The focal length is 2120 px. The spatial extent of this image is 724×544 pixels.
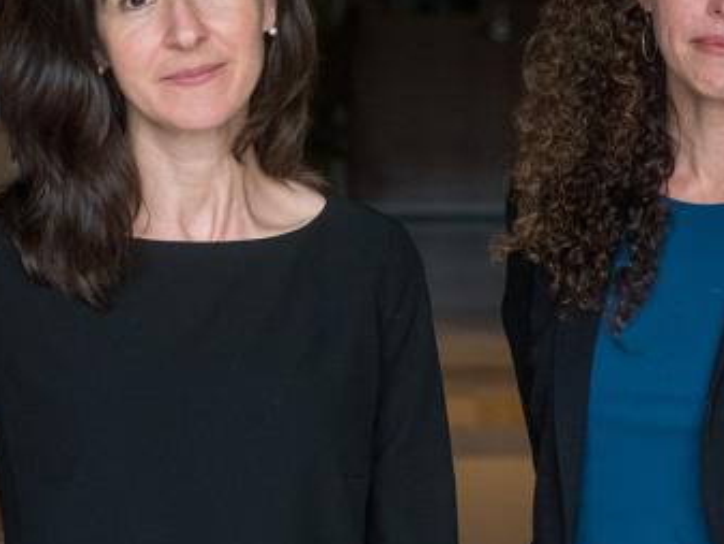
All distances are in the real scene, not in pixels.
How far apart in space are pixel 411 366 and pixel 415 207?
9.20 metres

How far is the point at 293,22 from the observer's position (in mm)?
1938

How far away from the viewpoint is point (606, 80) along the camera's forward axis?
2.29m

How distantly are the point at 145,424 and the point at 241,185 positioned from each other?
0.83ft

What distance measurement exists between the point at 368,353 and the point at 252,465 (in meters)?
0.15

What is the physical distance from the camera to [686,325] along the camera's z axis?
82.9 inches

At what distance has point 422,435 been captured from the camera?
1887mm

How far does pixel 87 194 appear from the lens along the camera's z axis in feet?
5.99

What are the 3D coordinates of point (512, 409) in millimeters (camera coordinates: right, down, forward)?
(433, 396, 6102)

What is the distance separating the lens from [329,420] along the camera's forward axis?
5.94ft

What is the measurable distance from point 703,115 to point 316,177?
45 cm

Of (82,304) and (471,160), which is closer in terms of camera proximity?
(82,304)

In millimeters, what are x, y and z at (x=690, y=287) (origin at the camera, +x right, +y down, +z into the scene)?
(332, 15, 2131)

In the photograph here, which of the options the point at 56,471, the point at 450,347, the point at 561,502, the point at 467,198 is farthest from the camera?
the point at 467,198

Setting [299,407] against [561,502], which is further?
[561,502]

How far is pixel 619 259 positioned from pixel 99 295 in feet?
2.06

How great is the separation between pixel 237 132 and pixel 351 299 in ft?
0.64

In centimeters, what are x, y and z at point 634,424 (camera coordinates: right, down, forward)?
(27, 15, 211)

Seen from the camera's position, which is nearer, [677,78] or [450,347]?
[677,78]

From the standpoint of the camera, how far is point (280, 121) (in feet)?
6.37

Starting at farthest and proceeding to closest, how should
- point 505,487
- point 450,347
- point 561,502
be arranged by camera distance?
point 450,347 → point 505,487 → point 561,502

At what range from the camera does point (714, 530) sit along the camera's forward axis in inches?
80.4

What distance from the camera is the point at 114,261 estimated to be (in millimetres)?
1794
